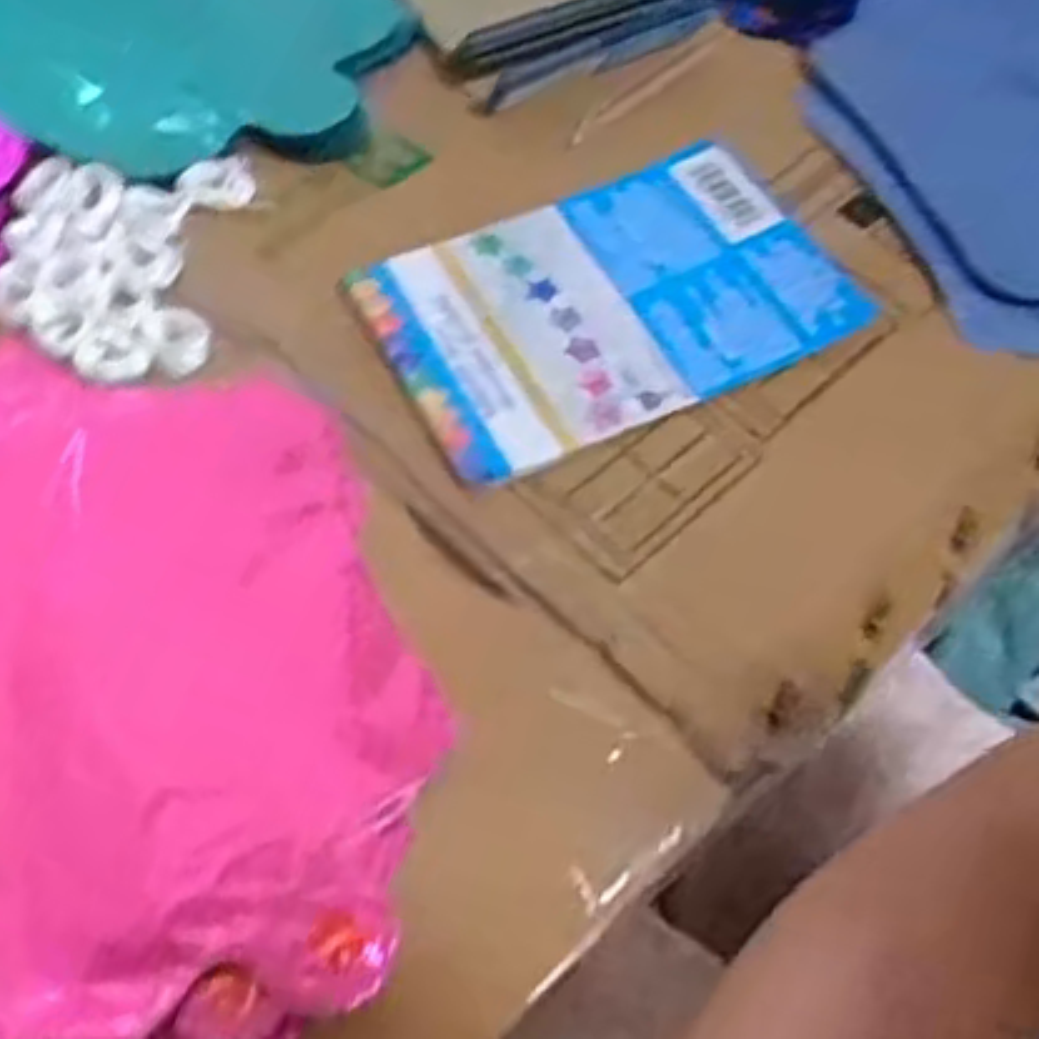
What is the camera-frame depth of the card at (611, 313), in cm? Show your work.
Edge pixels: (403, 390), (802, 227)
Physical size across the view ~ 17.6 cm
Size in pixels = sqrt((802 - 403)**2 + (390 - 227)**2) = 431 px
Focal length ~ 1410 px
Depth = focal length * physical size / size in pixels = 1410 * 17.6 / 431 = 57.6 cm
